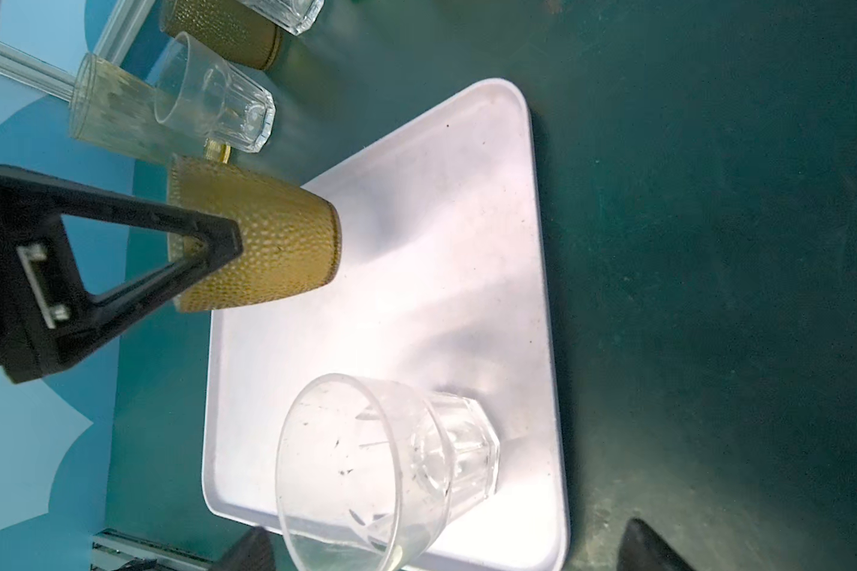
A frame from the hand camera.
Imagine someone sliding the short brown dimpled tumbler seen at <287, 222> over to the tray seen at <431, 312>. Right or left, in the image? right
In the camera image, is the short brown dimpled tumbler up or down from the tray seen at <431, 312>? up
